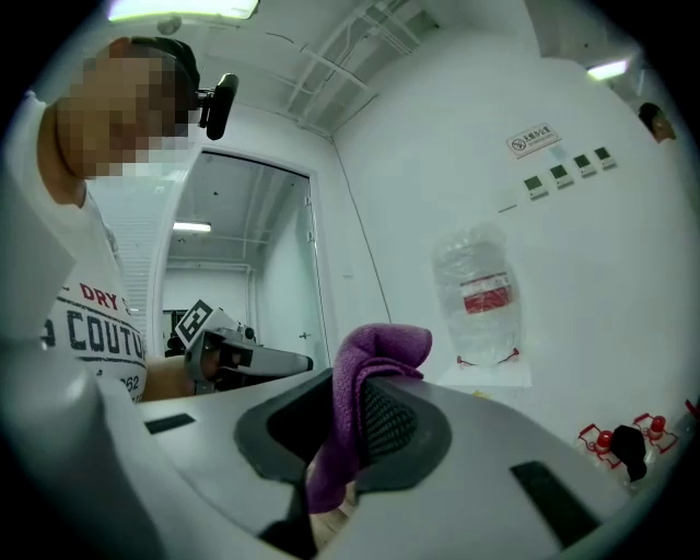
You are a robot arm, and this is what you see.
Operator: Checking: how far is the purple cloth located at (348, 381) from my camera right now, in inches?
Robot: 3.3 inches
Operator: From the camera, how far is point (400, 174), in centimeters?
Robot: 88.1 centimeters
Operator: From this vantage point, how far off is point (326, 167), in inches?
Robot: 52.3 inches
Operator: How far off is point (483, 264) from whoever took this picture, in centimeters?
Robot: 40.1 centimeters
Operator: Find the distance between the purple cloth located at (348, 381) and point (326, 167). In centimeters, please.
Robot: 167.5 centimeters
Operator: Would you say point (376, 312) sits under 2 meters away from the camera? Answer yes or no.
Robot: Yes
